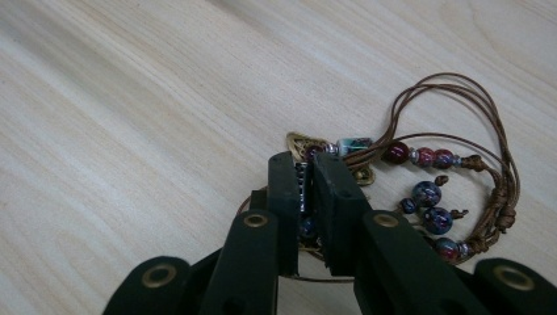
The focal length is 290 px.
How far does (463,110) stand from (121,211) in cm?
14.9

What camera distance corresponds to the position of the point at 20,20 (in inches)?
5.47

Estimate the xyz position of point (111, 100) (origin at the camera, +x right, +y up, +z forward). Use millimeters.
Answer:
(-75, 26, 128)

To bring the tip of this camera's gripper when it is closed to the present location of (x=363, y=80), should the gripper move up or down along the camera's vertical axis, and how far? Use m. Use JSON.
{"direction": "up", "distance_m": 0.040}

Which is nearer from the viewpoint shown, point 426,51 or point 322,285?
point 322,285

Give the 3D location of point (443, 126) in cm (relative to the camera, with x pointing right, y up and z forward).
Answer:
(7.0, 1.3, 12.0)

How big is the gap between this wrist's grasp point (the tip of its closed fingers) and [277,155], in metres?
0.014

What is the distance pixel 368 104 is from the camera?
123mm

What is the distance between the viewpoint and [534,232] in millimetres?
109

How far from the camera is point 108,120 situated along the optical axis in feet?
0.412

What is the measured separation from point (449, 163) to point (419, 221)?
0.026m

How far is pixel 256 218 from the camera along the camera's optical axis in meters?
0.072

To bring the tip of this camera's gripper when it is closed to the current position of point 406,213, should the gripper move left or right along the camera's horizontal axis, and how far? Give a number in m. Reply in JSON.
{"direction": "right", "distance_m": 0.042}

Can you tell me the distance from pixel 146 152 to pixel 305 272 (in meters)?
0.082

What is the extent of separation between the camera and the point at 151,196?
0.117 metres

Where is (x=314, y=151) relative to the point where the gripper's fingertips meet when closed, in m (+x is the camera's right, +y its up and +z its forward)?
(0.006, 0.009, 0.001)

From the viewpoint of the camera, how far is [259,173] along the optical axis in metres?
0.118

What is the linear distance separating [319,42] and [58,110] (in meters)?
0.122

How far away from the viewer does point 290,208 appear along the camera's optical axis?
0.253ft

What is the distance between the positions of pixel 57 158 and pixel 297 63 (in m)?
0.113

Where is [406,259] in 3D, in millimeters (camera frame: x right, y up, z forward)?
(26, -20, 57)

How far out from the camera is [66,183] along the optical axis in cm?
12.0

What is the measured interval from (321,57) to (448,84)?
0.057 m
